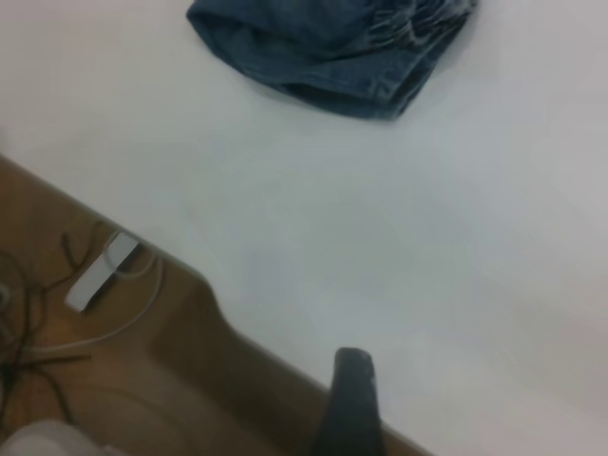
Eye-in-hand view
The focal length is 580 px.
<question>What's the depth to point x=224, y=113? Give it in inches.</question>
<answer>22.9</answer>
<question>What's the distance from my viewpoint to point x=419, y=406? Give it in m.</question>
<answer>0.425</answer>
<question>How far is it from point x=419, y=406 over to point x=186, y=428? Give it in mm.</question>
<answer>966</answer>
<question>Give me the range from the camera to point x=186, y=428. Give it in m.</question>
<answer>1.279</answer>
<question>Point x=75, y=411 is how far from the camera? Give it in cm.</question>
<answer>132.2</answer>
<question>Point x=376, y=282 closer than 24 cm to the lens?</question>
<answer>no</answer>
